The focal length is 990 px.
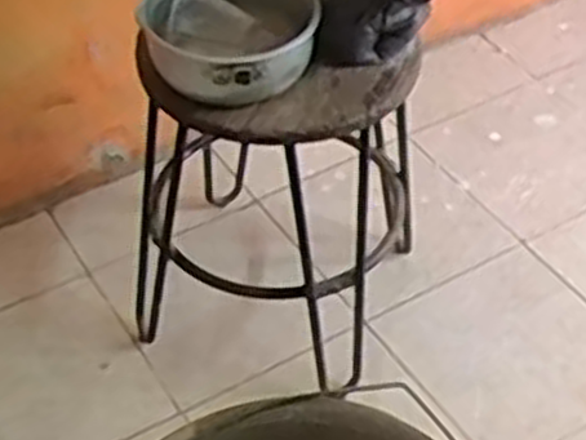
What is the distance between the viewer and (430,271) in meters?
1.58

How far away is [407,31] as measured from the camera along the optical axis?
1157mm

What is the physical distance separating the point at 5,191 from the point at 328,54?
727 mm

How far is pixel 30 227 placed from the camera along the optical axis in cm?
163.6

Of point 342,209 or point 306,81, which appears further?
point 342,209

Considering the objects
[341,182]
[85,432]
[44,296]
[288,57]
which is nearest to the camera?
[288,57]

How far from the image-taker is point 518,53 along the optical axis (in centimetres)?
202.0

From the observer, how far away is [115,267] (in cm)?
159.9

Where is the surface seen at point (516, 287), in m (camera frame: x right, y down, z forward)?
(0.348, 0.105, 1.555)

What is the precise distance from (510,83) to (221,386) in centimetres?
91.8

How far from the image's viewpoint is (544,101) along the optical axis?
1.90m

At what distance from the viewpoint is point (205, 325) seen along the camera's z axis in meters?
1.46

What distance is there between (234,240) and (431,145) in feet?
1.40

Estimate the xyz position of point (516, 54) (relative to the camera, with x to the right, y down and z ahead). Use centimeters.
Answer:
(44.4, -32.7, 201.9)

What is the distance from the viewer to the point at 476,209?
5.533 feet

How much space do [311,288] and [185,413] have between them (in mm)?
278

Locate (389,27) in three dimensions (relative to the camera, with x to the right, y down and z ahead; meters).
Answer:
(0.108, -0.217, 1.147)

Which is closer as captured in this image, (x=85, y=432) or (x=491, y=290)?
(x=85, y=432)

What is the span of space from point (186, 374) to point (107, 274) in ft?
0.88

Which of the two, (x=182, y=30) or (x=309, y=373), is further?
(x=309, y=373)

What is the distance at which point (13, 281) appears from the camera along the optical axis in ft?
5.09

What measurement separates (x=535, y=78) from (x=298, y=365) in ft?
2.80

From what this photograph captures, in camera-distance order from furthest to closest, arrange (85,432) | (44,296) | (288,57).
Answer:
(44,296), (85,432), (288,57)
